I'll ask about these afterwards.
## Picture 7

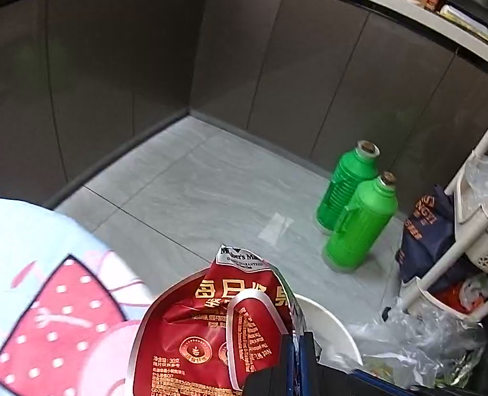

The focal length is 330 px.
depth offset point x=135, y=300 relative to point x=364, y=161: -67.3 centimetres.
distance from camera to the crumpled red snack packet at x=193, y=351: 12.5 centimetres.
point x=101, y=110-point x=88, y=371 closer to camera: Point x=88, y=371.
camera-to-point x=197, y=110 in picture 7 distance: 149.2 centimetres.
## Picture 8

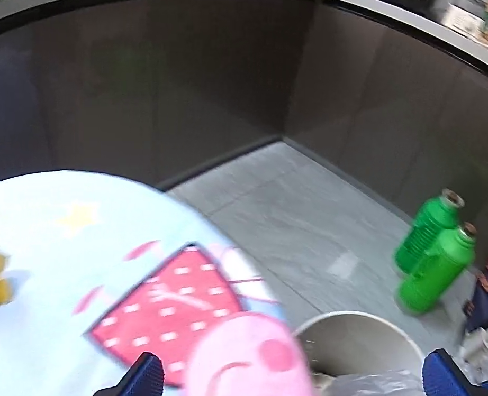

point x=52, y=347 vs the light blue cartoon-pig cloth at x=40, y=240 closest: Point x=52, y=347.
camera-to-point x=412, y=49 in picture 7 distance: 87.5 centimetres.
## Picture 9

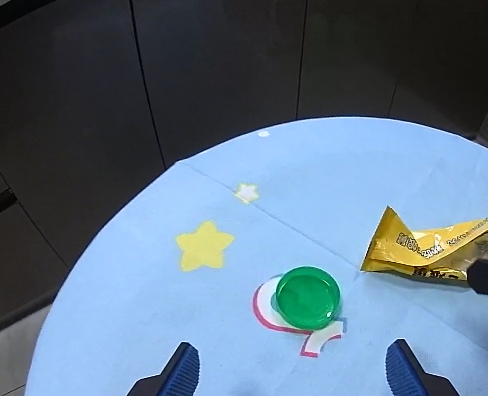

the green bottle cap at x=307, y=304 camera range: 17.4 centimetres.
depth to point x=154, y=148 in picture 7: 131.7 centimetres.
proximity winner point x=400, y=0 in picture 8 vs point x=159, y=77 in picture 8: Point x=159, y=77 in picture 8.
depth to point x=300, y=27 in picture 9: 62.6 centimetres.
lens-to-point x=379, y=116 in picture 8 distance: 116.0 centimetres.
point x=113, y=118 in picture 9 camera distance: 59.2 centimetres.
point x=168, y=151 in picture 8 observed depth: 111.5 centimetres.
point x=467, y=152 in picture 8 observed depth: 94.1 centimetres.
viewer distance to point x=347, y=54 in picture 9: 71.7 centimetres.
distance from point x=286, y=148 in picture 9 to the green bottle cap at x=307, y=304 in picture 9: 14.6 centimetres.
